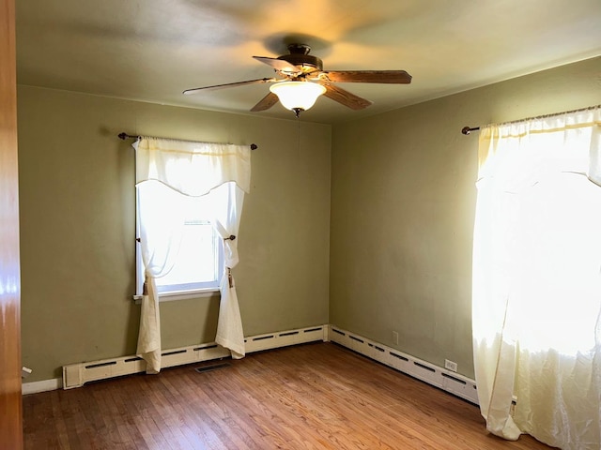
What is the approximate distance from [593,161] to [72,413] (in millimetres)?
3911

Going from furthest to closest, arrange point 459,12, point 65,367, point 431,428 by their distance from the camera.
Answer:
point 65,367 → point 431,428 → point 459,12

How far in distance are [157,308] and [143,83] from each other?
196 cm

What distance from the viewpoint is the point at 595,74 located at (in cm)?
272

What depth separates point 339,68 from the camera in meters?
2.99

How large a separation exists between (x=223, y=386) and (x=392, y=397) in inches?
56.8

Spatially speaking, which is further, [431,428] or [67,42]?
[431,428]

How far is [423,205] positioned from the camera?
392 cm

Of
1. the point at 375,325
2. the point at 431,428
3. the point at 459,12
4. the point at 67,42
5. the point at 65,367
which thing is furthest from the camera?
the point at 375,325

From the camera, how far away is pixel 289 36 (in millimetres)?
2387

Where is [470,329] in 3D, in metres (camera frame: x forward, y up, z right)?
(3.53, -0.84, 1.36)

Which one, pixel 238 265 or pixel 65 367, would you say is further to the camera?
pixel 238 265

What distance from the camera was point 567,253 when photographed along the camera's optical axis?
2.80 m

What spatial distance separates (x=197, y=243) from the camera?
439 centimetres

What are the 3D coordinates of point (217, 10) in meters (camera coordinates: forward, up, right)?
(2.09, 1.02, -0.40)

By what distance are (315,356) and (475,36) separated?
3369 millimetres

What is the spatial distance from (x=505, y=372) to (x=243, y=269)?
2617 mm

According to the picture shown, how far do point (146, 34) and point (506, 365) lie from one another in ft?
10.1

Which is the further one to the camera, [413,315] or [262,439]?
[413,315]

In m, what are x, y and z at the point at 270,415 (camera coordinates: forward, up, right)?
(3.28, -1.42, -0.22)

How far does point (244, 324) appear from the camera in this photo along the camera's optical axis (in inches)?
182

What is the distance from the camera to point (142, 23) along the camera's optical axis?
2260 millimetres

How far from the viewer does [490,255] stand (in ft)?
10.5
